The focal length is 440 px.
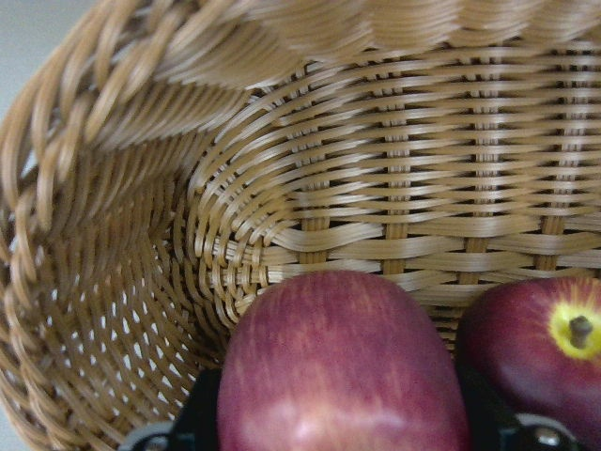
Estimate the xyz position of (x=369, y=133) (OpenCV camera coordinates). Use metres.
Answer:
(0.025, -0.034, 0.158)

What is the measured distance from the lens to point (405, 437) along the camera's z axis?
10.9 centimetres

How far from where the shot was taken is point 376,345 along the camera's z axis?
0.401ft

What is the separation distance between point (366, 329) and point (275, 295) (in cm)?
3.3

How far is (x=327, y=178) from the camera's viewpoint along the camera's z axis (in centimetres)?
16.4

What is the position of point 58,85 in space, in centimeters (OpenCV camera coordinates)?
(-5.1, -3.0, 9.2)

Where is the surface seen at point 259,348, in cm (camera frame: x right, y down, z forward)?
(-1.2, 3.5, 12.7)

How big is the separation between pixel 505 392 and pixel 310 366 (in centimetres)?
7.0

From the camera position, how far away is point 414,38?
5.44 inches

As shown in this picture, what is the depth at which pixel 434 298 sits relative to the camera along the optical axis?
190mm

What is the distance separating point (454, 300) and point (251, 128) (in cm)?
11.4

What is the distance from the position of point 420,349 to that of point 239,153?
93 millimetres

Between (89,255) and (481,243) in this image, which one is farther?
(481,243)

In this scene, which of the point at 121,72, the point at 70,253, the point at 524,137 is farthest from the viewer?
the point at 524,137

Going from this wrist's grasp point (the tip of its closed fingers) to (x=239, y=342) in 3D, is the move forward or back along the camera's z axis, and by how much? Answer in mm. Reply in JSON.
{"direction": "back", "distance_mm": 24}

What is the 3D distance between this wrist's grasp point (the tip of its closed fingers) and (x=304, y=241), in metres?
0.055

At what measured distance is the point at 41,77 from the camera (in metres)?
0.091

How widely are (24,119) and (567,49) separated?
0.168 metres

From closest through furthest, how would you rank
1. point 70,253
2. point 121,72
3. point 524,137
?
point 121,72
point 70,253
point 524,137

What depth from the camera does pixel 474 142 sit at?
0.164 metres

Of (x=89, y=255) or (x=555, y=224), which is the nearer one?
(x=89, y=255)

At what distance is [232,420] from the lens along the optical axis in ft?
0.393

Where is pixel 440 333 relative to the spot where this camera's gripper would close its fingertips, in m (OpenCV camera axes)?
(0.051, -0.009, 0.038)

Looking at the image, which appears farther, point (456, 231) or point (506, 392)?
point (456, 231)

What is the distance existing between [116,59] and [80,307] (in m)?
0.082

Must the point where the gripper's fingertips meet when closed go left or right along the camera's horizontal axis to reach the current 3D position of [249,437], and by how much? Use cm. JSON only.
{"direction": "left", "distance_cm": 2.6}

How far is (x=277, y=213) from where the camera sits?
0.172 m
